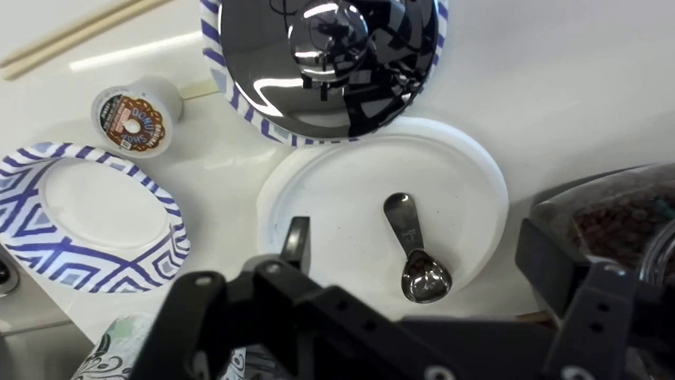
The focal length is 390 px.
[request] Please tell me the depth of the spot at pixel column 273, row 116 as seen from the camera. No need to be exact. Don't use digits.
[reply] twenty-five centimetres
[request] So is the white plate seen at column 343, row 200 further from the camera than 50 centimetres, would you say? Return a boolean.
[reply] false
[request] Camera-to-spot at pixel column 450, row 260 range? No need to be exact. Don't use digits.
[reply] thirty-eight centimetres
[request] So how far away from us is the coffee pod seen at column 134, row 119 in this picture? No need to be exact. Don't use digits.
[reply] twenty-five centimetres
